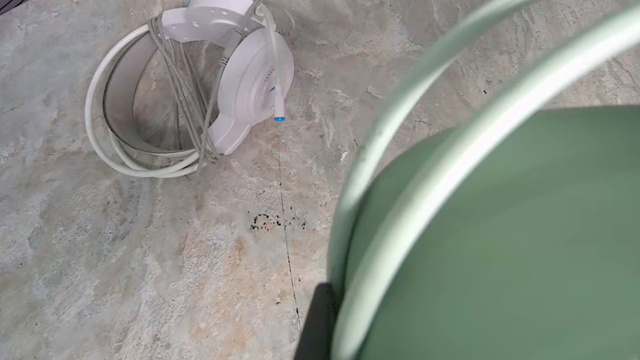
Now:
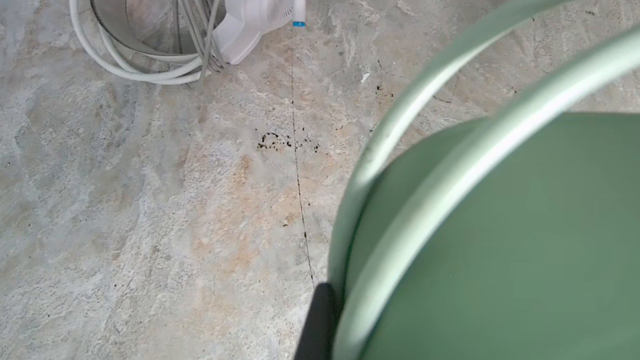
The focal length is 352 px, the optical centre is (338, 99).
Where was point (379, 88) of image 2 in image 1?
hidden
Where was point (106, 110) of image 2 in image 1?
[112, 206]
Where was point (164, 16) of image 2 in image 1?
[166, 117]
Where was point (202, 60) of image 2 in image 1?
[199, 154]
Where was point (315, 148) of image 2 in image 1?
[302, 225]
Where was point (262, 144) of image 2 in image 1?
[254, 226]
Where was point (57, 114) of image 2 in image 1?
[67, 214]
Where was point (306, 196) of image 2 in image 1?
[296, 272]
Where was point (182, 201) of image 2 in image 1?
[181, 287]
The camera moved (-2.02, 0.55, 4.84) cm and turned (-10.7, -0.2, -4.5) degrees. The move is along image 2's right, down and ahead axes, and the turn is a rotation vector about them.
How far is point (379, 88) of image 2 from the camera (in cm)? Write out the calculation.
In image 1: hidden, so can't triangulate
Estimated depth ≈ 34.3 cm
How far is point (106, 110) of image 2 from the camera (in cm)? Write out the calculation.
In image 1: (112, 206)
Lens distortion: small, but non-square pixels can throw off triangulation
Estimated depth ≈ 34.0 cm
